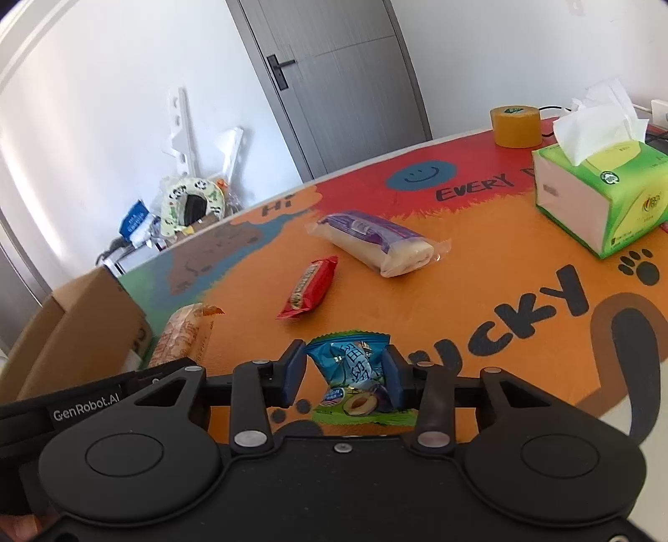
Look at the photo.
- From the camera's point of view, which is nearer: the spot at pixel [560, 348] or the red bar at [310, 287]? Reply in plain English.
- Out of the spot at pixel [560, 348] and the red bar at [310, 287], closest to the camera is the spot at pixel [560, 348].
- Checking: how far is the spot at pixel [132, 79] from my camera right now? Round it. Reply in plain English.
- In camera coordinates, the spot at pixel [132, 79] has a depth of 51 inches.
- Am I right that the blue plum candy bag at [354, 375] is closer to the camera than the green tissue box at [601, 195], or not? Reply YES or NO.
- YES
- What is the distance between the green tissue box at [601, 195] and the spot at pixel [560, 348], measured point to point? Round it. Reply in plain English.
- A straight line from the green tissue box at [601, 195] to the spot at pixel [560, 348] would be 4 inches long.
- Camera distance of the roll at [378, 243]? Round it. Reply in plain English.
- From the viewpoint of this photo, the roll at [378, 243] is 9 inches away.
